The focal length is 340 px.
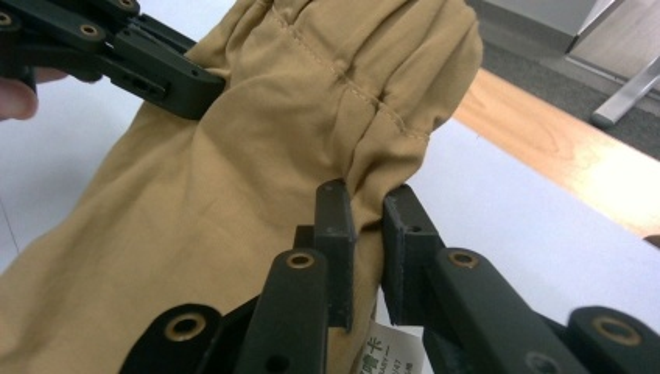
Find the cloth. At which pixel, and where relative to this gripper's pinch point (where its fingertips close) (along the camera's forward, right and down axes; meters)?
(312, 117), offset (-0.018, -0.014, -0.026)

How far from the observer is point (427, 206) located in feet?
0.751

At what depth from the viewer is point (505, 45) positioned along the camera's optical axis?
4.446 ft

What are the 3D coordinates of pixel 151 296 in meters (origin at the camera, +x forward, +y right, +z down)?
(0.112, -0.059, 0.037)

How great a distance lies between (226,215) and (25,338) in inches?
3.52

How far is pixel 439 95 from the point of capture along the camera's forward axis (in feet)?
0.303

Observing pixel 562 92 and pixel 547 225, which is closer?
pixel 547 225

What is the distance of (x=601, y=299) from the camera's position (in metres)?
0.190

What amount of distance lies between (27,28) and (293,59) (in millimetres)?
98

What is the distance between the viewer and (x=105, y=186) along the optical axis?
0.139 meters

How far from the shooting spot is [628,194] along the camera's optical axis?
255 millimetres

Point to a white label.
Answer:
(385, 352)

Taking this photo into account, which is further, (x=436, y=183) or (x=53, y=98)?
(x=53, y=98)

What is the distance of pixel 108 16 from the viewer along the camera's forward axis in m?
0.135

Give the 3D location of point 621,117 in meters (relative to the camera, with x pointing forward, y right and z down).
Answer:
(1.132, 0.986, -0.232)

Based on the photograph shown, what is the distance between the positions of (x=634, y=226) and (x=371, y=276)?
256 millimetres

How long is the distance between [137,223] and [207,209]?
0.108 ft

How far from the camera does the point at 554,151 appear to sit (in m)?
0.280

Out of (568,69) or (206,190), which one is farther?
(568,69)
